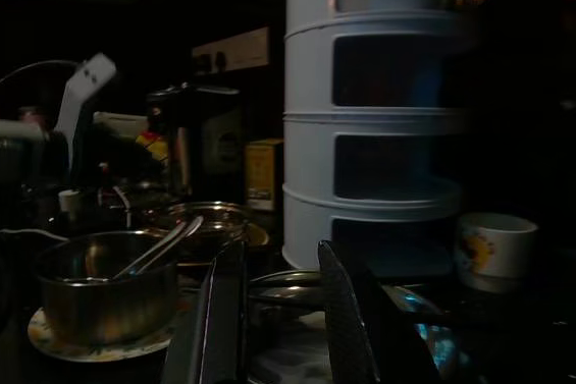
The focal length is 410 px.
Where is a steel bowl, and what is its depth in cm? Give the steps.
Location: (92, 310)
Edge pixels: (43, 301), (177, 272)
Apparent size = sqrt((177 - 43)**2 + (301 - 272)**2) = 137 px
Real size ~ 12.9 cm
Depth = focal length * real size / apparent size = 410 * 12.9 / 137 = 38.6 cm
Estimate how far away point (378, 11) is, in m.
0.428
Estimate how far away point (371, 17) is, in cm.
43.1
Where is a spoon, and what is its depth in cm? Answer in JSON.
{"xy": [164, 245], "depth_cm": 45.4}
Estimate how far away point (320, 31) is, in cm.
46.6
